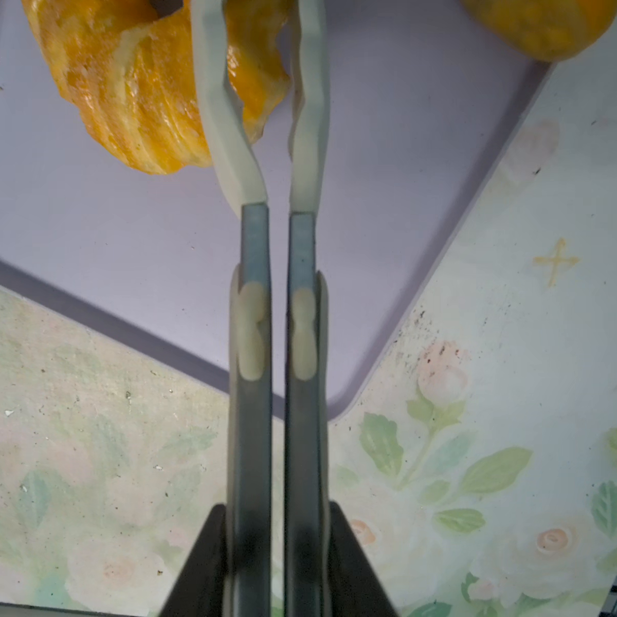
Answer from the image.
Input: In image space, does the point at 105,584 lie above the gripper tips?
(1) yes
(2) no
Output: 2
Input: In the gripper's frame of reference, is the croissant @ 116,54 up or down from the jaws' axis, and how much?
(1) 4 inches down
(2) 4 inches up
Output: 2
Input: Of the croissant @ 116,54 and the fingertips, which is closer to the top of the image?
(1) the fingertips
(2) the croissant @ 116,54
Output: 2
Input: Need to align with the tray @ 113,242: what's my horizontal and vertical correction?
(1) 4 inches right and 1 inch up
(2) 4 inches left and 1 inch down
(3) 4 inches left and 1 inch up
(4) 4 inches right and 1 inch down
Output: 3
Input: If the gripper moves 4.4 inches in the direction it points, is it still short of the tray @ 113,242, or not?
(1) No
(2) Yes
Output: 2
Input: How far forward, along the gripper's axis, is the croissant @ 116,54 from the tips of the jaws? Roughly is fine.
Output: 4 inches.
